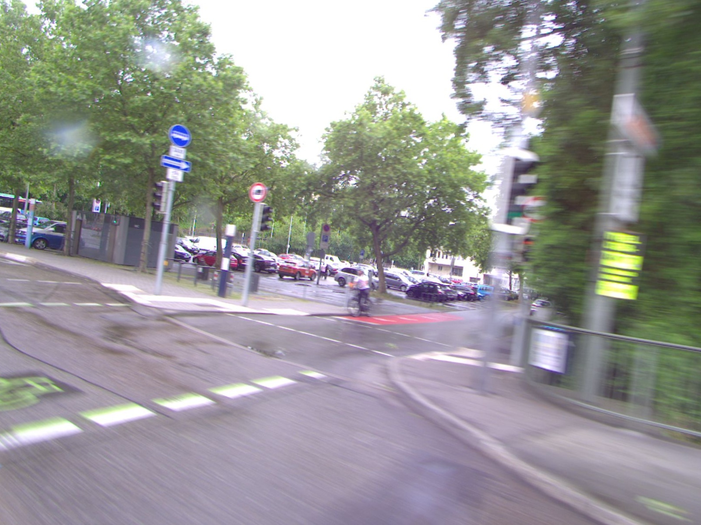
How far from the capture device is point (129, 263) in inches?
972

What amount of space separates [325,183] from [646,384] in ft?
79.7

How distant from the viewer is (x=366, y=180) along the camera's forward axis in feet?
84.4

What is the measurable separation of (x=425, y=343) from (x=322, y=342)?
13.7ft

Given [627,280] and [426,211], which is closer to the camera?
[627,280]

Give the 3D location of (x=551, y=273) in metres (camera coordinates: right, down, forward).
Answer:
(4.28, 0.21, 8.93)

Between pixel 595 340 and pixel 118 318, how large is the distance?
27.6ft

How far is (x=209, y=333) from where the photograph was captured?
8529 mm

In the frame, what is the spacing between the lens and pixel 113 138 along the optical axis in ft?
57.0

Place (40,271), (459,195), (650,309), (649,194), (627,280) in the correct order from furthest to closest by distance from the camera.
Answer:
(459,195) → (40,271) → (650,309) → (649,194) → (627,280)

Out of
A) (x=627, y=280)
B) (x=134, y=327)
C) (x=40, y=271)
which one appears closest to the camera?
(x=627, y=280)

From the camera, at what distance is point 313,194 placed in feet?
109

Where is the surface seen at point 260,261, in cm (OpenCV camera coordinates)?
(-831, -6, 4081)

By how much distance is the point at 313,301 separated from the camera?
21.8 metres

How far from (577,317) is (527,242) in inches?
70.6

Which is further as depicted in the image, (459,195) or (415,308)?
(459,195)

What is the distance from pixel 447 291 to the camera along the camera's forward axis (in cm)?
3865

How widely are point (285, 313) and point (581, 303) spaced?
9.52 metres

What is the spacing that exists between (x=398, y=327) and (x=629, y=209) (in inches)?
399

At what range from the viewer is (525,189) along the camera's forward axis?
17.8 ft

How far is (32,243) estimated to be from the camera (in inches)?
1091

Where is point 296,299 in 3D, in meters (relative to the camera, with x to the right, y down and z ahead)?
(-2.63, 1.76, 21.67)

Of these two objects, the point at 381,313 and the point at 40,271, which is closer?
the point at 40,271
